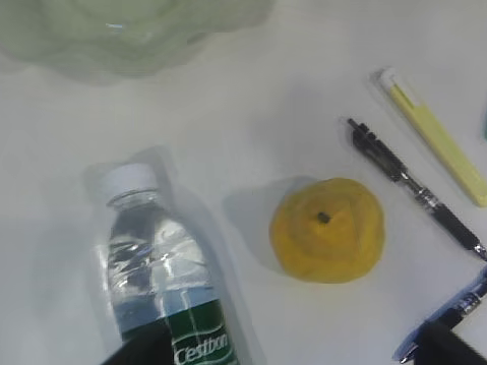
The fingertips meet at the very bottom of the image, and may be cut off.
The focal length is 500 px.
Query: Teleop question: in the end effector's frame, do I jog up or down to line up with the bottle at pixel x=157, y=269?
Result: Down
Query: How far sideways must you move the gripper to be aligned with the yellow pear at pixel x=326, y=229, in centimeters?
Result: Right: 2 centimeters
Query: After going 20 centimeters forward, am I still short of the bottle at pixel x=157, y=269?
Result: No
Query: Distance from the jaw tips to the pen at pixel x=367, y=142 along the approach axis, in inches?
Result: 10 inches
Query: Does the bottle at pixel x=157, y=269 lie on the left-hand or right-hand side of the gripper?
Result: Left
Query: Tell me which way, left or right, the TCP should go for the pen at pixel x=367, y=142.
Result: Right
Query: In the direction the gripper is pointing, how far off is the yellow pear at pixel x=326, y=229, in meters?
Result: 0.15 meters
